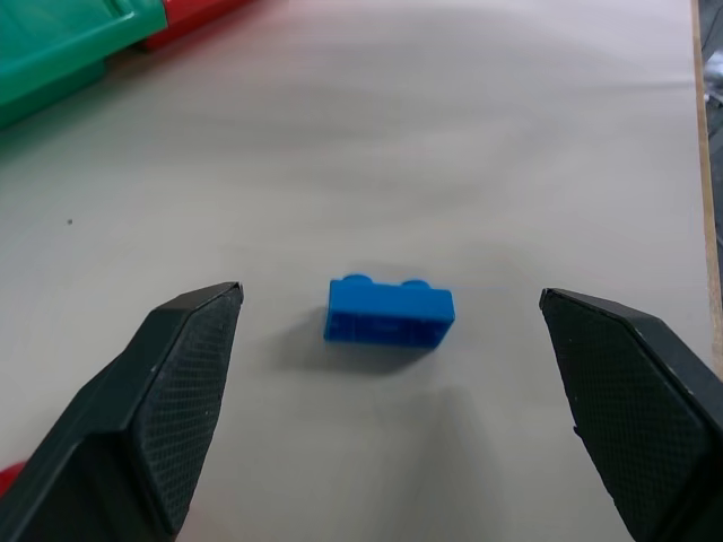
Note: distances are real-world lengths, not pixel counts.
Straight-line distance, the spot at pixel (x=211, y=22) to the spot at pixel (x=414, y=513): 23.9cm.
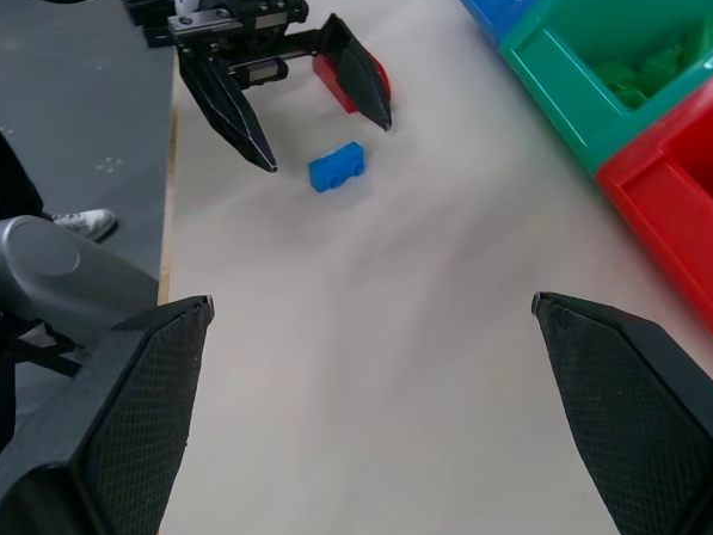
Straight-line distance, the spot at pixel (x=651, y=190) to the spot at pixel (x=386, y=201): 12.4cm.
